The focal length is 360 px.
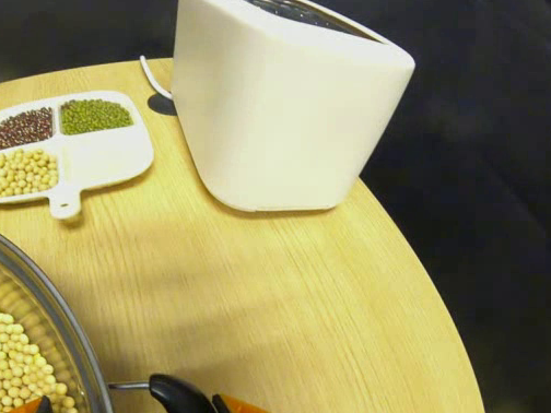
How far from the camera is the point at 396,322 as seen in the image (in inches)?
11.33

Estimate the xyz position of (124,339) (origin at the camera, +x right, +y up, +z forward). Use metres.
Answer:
(-0.098, -0.101, 0.211)

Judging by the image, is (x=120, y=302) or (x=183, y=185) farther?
(x=183, y=185)

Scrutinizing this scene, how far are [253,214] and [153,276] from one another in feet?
0.376

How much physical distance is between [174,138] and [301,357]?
28.0 centimetres

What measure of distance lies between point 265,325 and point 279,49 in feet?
0.681

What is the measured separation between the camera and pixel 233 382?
212 millimetres

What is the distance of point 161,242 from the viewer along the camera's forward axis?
282 millimetres

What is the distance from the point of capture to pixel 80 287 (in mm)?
231

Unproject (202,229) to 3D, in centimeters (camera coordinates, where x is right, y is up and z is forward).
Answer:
(-6.2, -2.2, 30.3)

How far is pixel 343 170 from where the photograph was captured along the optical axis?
30.6 centimetres

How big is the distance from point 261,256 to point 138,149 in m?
0.172

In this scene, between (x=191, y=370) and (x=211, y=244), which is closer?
(x=191, y=370)

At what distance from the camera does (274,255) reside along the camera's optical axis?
0.303 m

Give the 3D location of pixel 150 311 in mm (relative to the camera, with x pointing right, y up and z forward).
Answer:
(-87, -84, 234)

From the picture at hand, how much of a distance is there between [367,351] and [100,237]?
0.242 meters

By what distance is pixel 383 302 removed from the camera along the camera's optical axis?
0.299 meters

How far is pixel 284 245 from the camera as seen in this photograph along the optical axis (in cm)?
31.4

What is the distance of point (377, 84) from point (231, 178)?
14.5 centimetres

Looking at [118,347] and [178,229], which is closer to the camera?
[118,347]

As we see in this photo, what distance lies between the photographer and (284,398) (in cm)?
21.4
